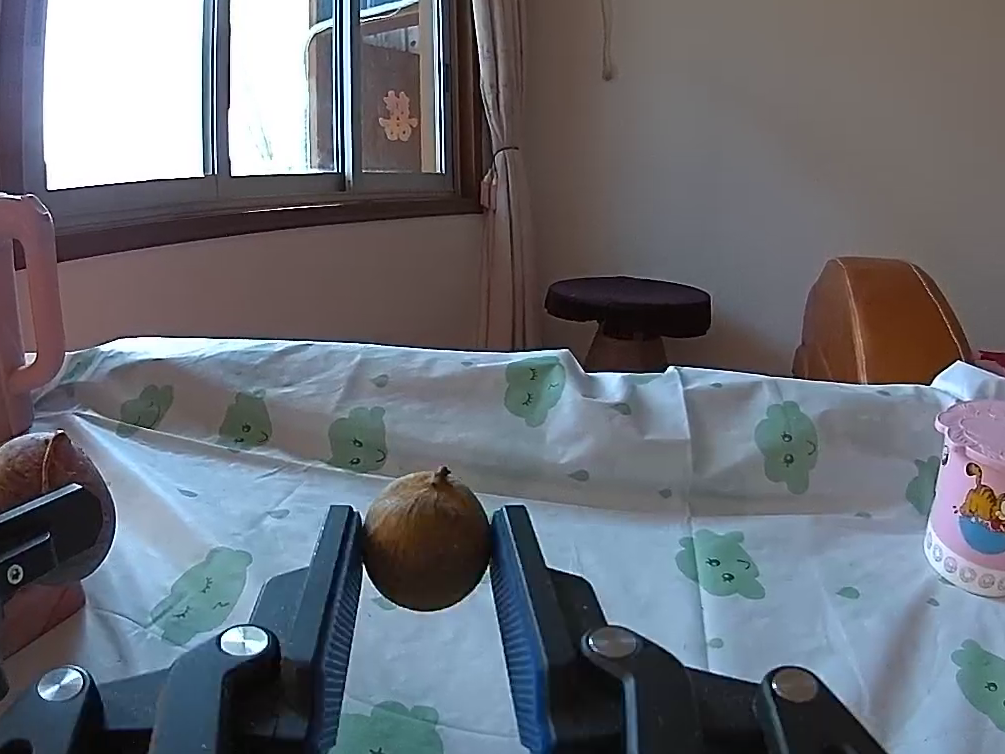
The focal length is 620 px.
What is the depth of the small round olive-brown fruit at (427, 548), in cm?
12.2
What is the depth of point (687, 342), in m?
2.35
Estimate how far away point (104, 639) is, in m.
0.23
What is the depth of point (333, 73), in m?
1.83
